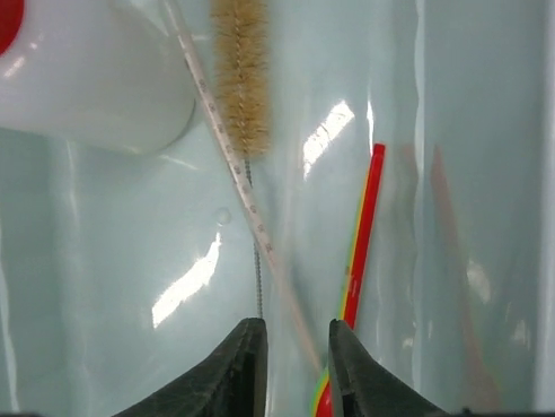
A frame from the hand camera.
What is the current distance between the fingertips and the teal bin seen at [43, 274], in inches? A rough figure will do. The teal bin seen at [43, 274] lies roughly 6 in from the fingertips.
